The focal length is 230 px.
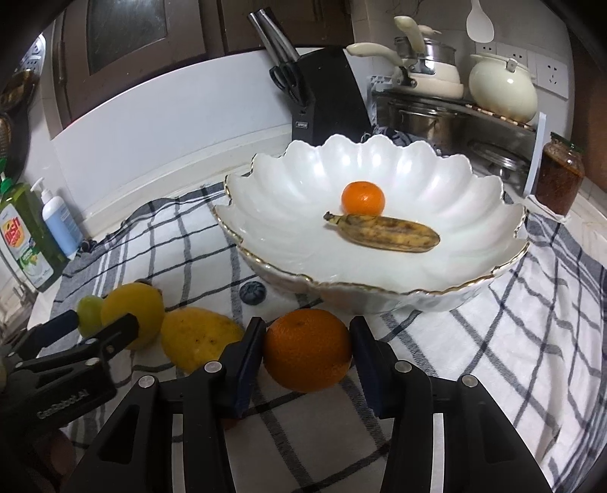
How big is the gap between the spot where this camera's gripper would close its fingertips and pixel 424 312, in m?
0.096

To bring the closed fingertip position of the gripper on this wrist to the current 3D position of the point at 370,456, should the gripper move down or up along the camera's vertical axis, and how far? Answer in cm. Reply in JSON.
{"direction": "down", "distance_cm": 7.5}

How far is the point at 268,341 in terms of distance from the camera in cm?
10.7

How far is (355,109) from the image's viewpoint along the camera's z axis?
388 millimetres

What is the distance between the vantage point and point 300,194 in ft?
0.933

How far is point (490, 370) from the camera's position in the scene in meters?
0.115

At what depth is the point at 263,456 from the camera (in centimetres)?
10.2

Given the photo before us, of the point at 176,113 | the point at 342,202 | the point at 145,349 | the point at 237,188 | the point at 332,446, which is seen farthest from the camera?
the point at 176,113

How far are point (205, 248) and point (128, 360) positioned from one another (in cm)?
15.1

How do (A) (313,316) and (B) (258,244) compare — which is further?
(B) (258,244)

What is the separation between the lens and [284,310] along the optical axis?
0.182 meters

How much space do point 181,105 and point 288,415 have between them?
0.501 m

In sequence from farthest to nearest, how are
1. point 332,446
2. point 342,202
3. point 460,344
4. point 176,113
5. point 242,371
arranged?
point 176,113 → point 342,202 → point 460,344 → point 332,446 → point 242,371

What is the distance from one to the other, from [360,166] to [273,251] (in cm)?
18.5

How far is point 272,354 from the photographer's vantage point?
0.337ft

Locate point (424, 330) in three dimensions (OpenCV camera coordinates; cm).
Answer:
(8.6, 5.1, 15.1)

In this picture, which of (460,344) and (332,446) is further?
(460,344)

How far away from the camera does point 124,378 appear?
136 mm

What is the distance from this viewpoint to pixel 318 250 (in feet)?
0.711

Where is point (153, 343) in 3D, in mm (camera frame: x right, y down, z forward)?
(-134, 72, 163)

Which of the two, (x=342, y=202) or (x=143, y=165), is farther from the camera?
(x=143, y=165)

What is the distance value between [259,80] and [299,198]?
32.1 centimetres

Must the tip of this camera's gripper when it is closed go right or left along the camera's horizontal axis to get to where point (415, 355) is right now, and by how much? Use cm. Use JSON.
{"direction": "right", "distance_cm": 7.3}

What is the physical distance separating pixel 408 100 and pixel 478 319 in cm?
45.6

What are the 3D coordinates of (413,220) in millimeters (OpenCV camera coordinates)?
(121, -47, 244)

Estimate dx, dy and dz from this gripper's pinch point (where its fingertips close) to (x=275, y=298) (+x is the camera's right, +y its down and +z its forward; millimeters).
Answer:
(-27, -6, 62)

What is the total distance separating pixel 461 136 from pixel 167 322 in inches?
24.02
